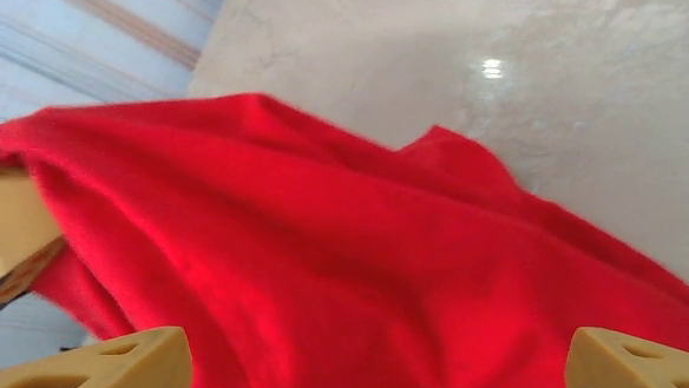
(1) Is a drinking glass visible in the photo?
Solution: No, none is visible.
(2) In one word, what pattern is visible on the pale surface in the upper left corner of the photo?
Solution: Stripes
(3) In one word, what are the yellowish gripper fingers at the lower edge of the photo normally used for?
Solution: Grasping
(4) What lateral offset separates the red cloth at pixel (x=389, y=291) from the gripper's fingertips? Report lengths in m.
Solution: 0.004 right
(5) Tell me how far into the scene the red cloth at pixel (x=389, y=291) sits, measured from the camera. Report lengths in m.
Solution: 0.183
